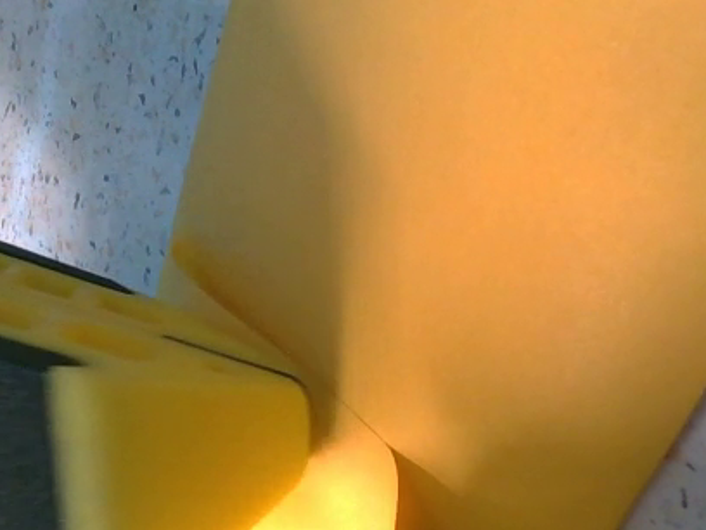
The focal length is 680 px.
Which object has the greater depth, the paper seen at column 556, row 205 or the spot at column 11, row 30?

The spot at column 11, row 30

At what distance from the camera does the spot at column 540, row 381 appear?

Roughly 7.8 centimeters

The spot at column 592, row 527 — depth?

Roughly 7.3 centimeters

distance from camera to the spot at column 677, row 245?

Roughly 6.8 centimeters

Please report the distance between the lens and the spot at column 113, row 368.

Roughly 7.3 centimeters

